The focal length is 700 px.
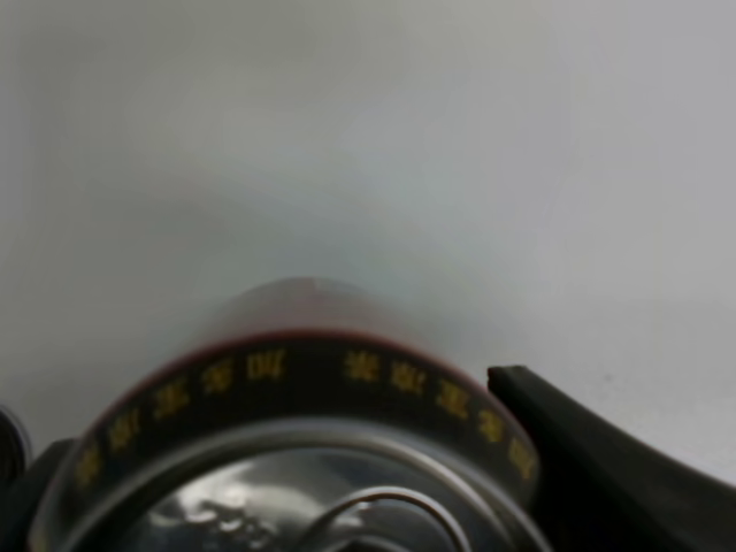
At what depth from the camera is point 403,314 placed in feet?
0.633

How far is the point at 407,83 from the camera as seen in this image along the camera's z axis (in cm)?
20.0

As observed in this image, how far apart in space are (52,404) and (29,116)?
0.262 ft

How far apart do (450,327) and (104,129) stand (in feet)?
0.364

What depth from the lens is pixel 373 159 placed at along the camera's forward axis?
19.7 cm

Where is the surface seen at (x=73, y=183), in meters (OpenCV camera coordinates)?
(-0.082, -0.026, 0.195)

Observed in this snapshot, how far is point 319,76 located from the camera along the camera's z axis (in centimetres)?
19.9

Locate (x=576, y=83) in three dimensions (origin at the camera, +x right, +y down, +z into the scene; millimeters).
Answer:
(58, -55, 200)

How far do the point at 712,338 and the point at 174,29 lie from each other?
0.174m

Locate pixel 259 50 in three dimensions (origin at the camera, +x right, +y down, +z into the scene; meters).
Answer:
(-0.031, -0.064, 0.200)

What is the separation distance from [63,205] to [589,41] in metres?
0.154

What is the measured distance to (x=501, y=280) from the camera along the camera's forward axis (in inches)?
7.63

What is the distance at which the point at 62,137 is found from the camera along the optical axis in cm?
19.7

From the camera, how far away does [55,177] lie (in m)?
0.196

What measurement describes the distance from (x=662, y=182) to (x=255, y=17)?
0.124m

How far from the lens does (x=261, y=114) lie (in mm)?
198

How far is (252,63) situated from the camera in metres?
0.200

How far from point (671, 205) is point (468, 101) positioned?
0.063 metres
